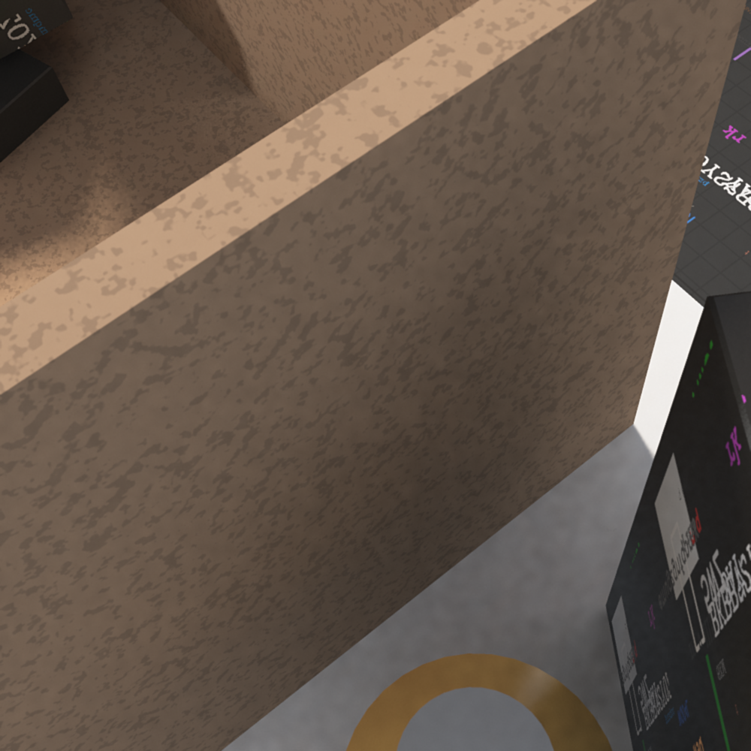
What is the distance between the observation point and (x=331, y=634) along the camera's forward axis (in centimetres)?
31.9

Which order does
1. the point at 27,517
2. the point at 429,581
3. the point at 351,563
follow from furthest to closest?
1. the point at 429,581
2. the point at 351,563
3. the point at 27,517

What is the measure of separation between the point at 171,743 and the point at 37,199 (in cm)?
25.8

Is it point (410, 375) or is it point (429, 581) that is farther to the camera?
point (429, 581)

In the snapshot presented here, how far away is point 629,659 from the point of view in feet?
0.99

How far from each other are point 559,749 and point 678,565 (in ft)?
0.15

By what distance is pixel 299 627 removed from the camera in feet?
0.97

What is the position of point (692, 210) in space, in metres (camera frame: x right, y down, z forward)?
(0.376, -0.195, 1.200)

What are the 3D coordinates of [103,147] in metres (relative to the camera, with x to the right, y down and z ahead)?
(-0.124, -0.104, 0.461)

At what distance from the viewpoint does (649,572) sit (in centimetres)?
25.6

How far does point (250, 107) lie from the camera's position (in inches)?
18.22

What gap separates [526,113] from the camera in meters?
0.18

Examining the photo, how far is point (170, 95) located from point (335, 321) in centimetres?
32.0

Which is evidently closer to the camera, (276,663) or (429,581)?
(276,663)

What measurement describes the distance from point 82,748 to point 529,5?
0.20 meters

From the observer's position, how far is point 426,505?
0.953ft

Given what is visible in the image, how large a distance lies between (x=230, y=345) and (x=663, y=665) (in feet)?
0.48

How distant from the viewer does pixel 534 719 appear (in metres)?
0.19

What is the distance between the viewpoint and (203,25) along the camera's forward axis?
1.533ft

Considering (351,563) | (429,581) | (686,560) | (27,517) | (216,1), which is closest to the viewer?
(27,517)

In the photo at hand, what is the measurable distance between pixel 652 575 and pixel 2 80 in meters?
0.36

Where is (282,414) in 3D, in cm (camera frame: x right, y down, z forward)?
(-1.8, 0.8, 20.0)

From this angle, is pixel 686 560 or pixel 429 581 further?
pixel 429 581
